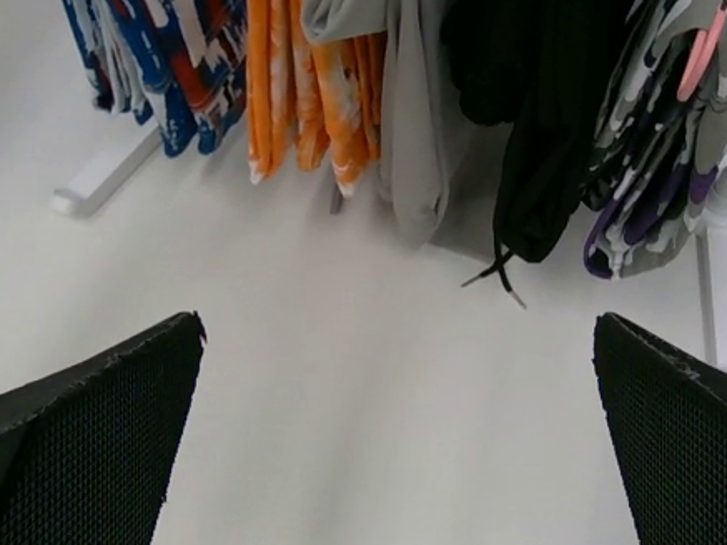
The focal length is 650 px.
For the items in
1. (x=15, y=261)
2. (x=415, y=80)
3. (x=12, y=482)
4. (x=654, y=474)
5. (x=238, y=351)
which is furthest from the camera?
(x=15, y=261)

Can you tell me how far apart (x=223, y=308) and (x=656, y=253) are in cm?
35.4

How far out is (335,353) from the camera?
0.553m

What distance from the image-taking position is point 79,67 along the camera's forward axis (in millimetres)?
724

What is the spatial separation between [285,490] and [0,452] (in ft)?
1.461

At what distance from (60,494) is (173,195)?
0.569m

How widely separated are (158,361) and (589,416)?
46.1 cm

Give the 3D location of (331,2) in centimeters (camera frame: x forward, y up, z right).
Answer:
(33.0, 14.0, -1.6)

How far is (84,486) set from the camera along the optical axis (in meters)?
0.100

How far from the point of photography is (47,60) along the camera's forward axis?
2.392 feet

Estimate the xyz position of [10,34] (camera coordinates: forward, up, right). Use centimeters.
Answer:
(75.1, 27.3, -40.2)

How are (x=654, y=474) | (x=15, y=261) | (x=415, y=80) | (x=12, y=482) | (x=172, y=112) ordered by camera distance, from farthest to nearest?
(x=15, y=261) → (x=172, y=112) → (x=415, y=80) → (x=654, y=474) → (x=12, y=482)

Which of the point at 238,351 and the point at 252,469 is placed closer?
the point at 252,469

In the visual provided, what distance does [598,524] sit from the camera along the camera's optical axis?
18.96 inches

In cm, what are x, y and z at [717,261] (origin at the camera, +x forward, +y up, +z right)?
(56.5, 0.9, 32.0)

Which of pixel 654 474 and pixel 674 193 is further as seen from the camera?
pixel 674 193

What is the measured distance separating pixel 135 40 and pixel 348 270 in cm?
25.7

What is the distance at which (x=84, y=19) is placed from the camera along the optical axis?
0.444 m

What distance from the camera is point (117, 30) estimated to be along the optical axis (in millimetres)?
439

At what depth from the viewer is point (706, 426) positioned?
93mm

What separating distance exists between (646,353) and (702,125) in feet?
0.820

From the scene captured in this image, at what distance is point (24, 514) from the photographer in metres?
0.086

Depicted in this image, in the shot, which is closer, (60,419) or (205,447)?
(60,419)
